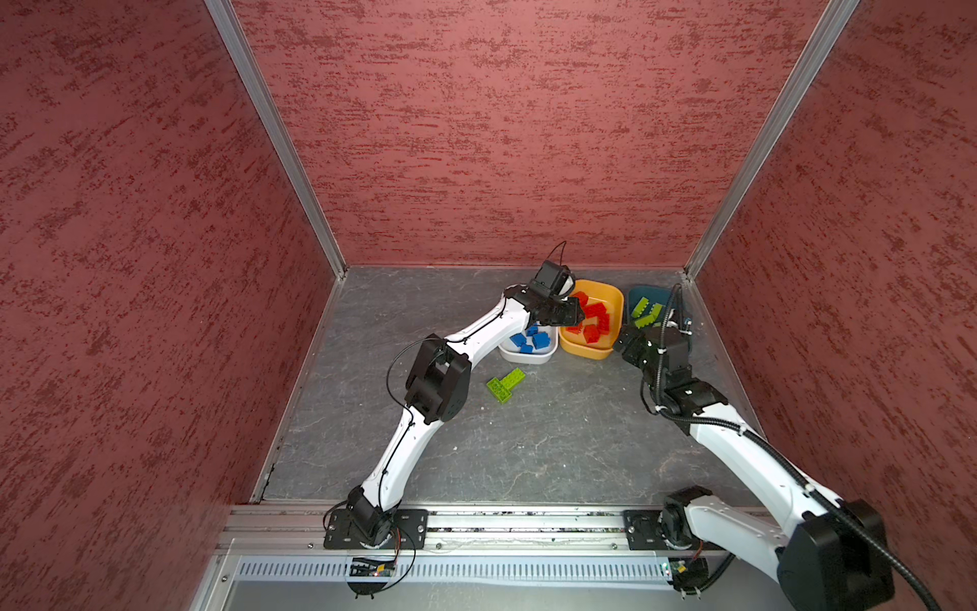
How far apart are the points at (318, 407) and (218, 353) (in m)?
0.27
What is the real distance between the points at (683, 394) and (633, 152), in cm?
64.7
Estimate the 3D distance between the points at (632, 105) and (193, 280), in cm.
98.2
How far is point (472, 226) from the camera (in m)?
1.14
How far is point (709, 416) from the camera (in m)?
0.55
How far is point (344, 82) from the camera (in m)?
0.83
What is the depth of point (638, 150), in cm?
95.1
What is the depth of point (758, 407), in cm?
96.6
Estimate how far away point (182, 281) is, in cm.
65.3
